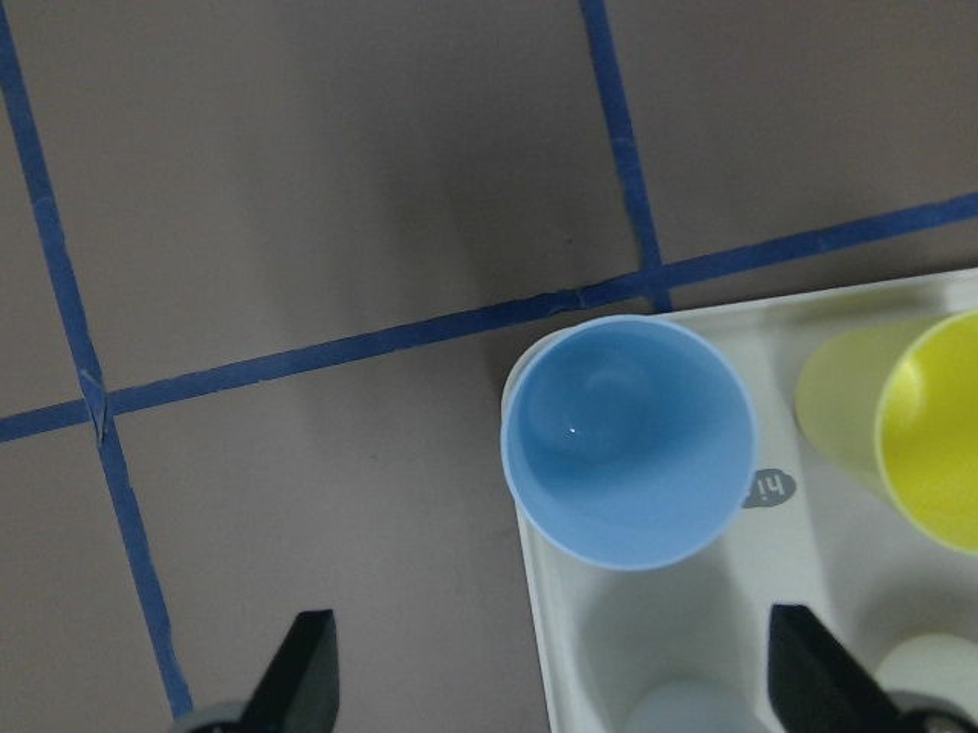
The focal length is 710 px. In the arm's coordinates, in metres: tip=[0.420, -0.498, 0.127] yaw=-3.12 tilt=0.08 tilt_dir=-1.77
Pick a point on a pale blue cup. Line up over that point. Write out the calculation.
Pale blue cup: pixel (630, 435)
Spot straight below the gripper: (520, 494)
Error right in the image ≈ 0.045 m
Error up in the image ≈ 0.025 m
Image right, in the arm's axes = (cos(yaw), sin(yaw)) = (cos(-3.12), sin(-3.12)) = (-1.000, -0.022)
Image up, in the arm's axes = (-sin(yaw), cos(yaw)) = (0.022, -1.000)
Move = error right * image right + error up * image up = 0.045 * (-1.000, -0.022) + 0.025 * (0.022, -1.000) = (-0.044, -0.026) m
New position = tip + move = (0.420, -0.498) + (-0.044, -0.026) = (0.376, -0.524) m
Length of the move = sqrt((-0.044)^2 + (-0.026)^2) = 0.051 m
Lined up already (within 0.02 m)? 0.051 >= 0.02, so no
